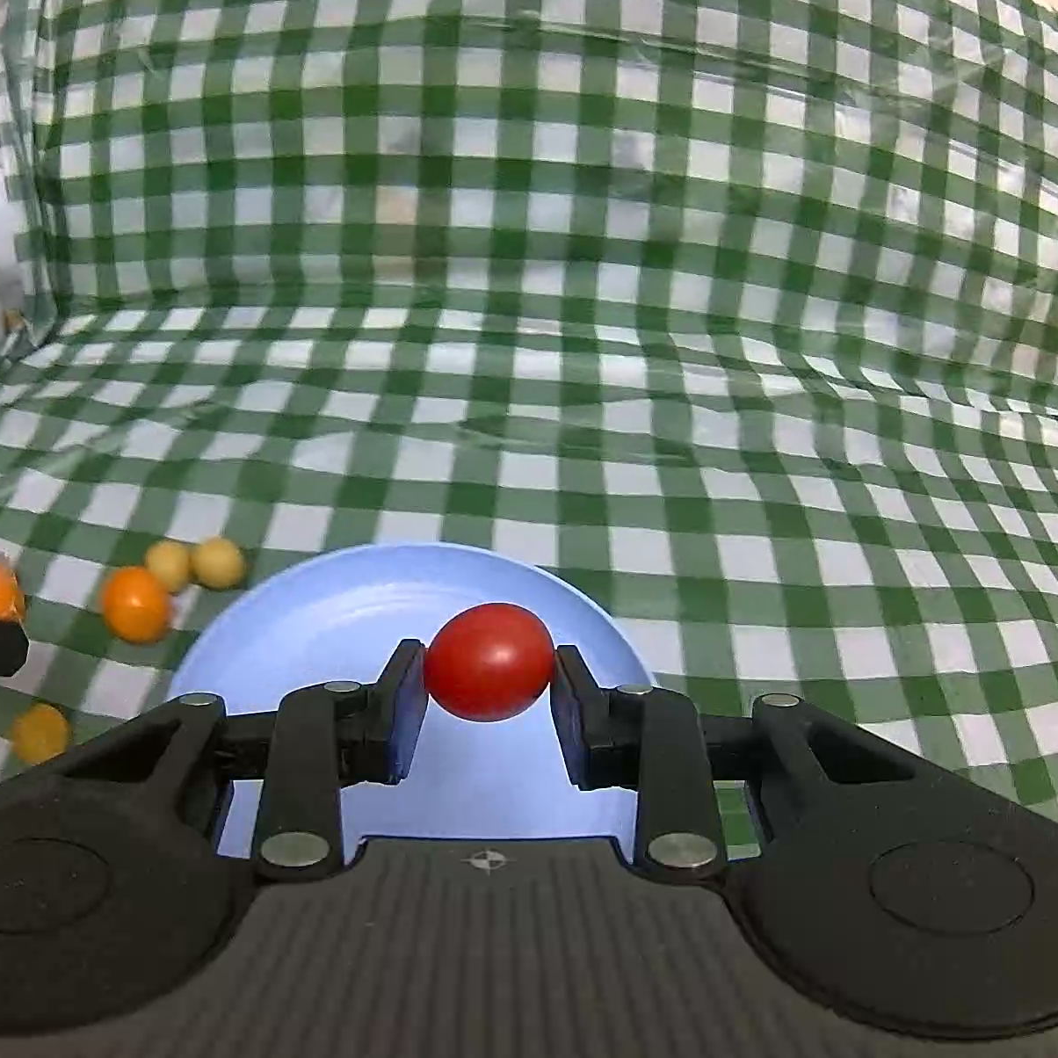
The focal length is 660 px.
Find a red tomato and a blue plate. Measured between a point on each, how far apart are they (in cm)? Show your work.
Red tomato: pixel (488, 662), depth: about 13.1 cm
Blue plate: pixel (319, 619), depth: about 29.0 cm
Difference across the image: about 8.0 cm
Depth difference = 29.0 - 13.1 = 15.9 cm
Distance = sqrt(difference across the image^2 + depth difference^2) = sqrt(8.0^2 + 15.9^2) = 17.8 cm
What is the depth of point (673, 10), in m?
0.390
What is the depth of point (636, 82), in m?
0.424
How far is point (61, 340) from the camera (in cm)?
49.0
